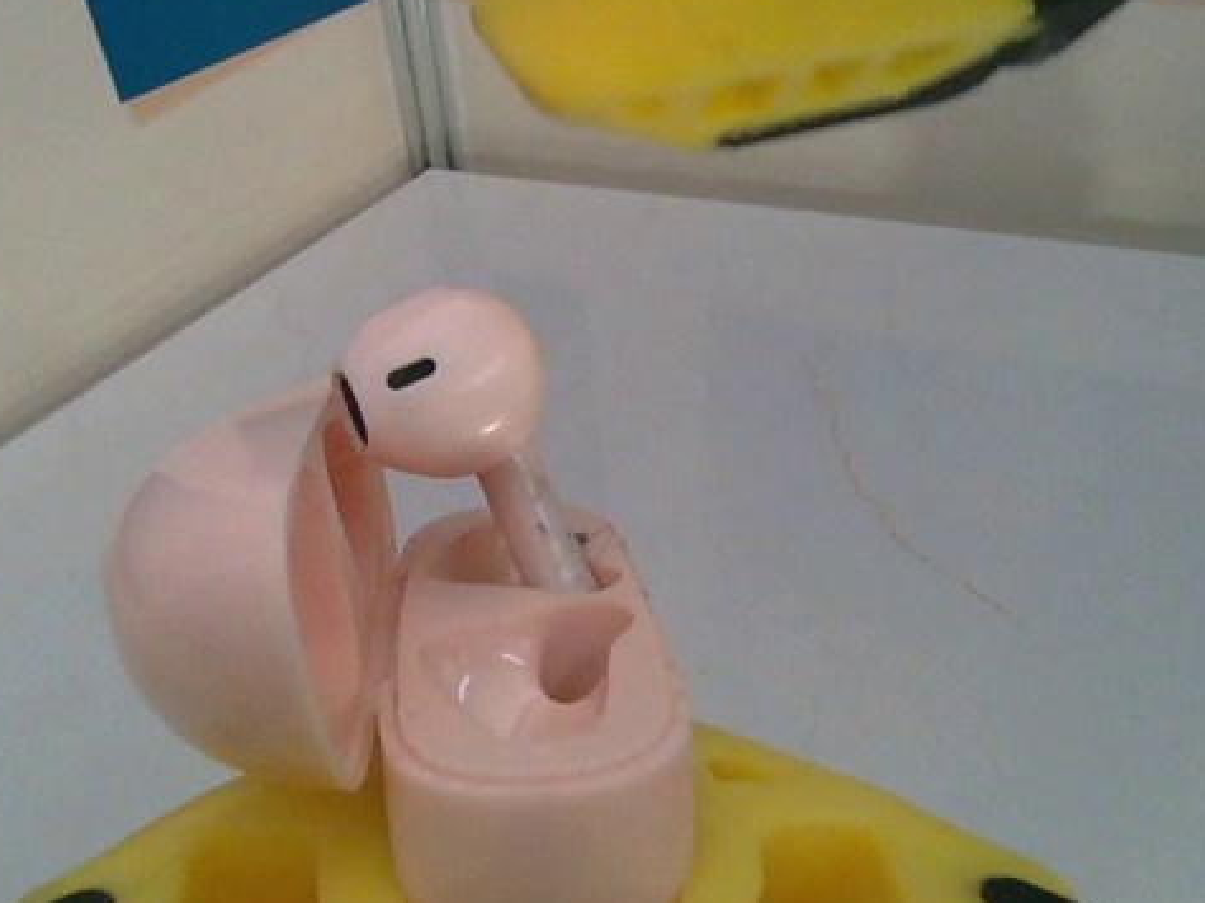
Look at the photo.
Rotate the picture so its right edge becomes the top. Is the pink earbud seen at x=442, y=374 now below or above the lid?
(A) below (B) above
B
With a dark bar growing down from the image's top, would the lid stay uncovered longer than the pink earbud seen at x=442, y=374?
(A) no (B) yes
B
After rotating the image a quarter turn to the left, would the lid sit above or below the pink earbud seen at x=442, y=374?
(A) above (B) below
B
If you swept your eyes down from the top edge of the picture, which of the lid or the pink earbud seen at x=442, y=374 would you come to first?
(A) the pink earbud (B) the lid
A
